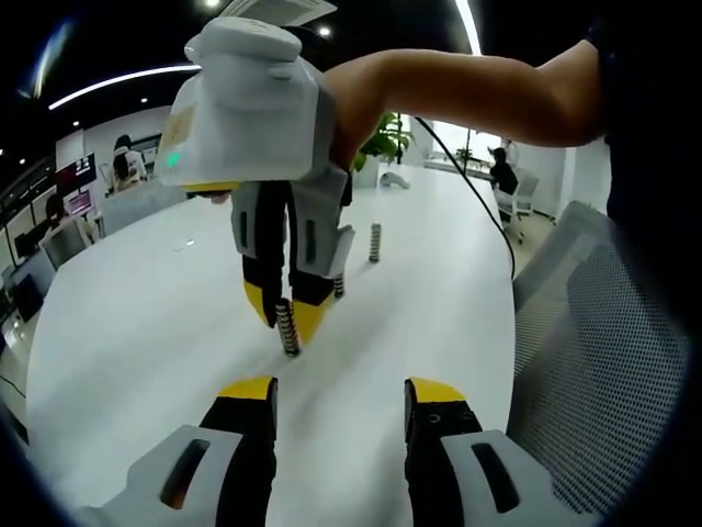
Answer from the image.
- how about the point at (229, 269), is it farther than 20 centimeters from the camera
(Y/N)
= Y
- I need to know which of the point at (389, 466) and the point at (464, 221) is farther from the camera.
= point at (464, 221)
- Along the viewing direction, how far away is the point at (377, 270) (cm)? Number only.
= 31.6
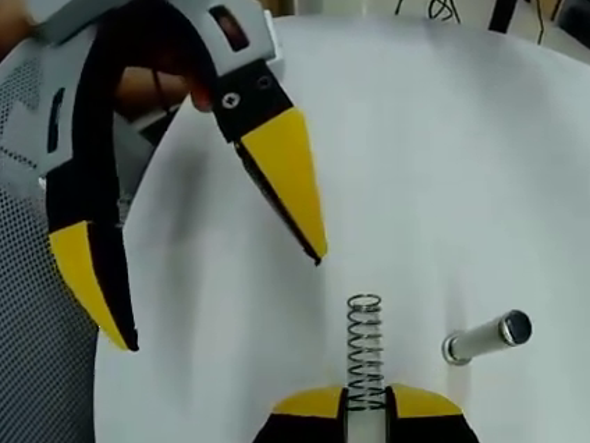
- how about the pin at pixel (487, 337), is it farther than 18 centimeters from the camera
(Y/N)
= N
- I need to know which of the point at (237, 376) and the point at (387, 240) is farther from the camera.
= point at (387, 240)
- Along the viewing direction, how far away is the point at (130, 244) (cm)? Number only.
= 17.9
